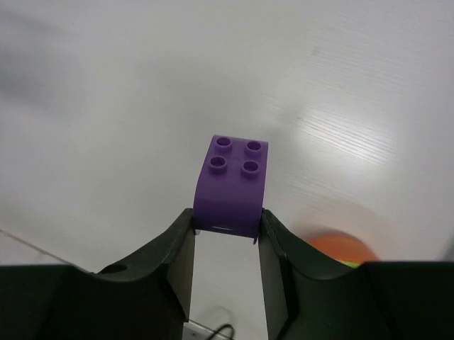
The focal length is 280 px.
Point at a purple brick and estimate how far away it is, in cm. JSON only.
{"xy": [230, 184], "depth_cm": 13.8}
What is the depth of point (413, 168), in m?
0.38
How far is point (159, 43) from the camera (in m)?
0.41
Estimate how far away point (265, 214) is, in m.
0.13
